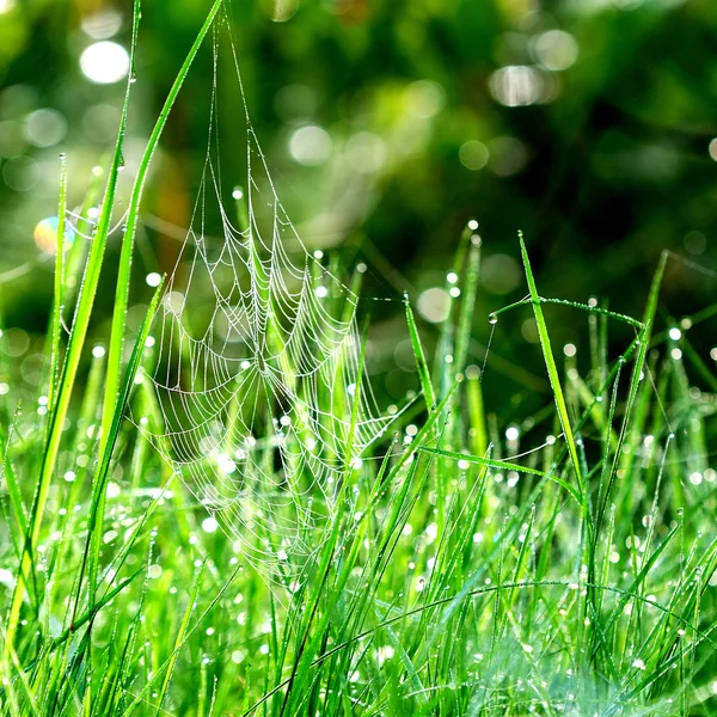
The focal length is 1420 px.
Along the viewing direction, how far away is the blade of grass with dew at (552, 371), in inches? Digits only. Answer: 16.2
